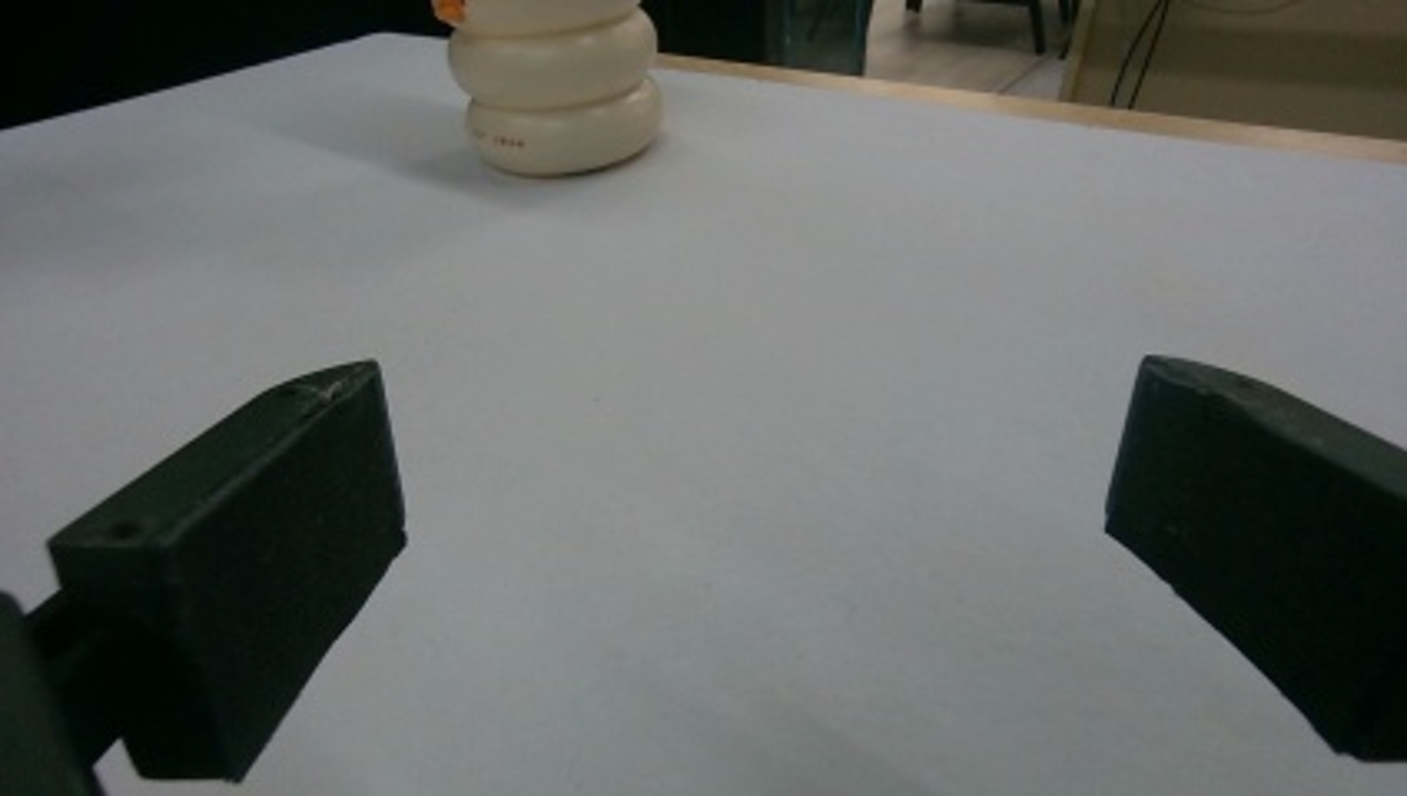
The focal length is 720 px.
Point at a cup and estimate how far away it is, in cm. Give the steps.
Location: (555, 91)
Endpoints: (462, 87), (655, 87)
Size in pixels = 655 − 462 = 193 px
Actual size ≈ 9.3 cm
Depth = focal length × actual size / size in pixels = 720 × 9.3 / 193 = 34.7 cm
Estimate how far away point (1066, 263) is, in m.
0.267
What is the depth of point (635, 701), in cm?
14.5
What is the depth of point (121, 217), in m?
0.355
